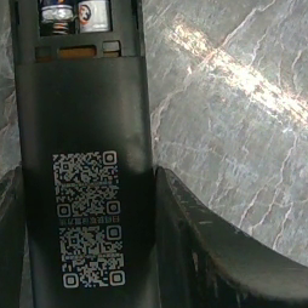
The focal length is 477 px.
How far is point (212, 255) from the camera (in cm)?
8.3
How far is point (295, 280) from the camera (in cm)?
6.8
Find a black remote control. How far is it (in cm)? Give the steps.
Location: (85, 109)
Endpoints: (17, 98), (147, 89)
Size in pixels = sqrt((147 - 17)**2 + (98 - 89)**2) = 130 px
Real size ~ 3.8 cm
Depth = focal length * real size / size in pixels = 477 * 3.8 / 130 = 13.9 cm
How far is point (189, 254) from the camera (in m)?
0.094
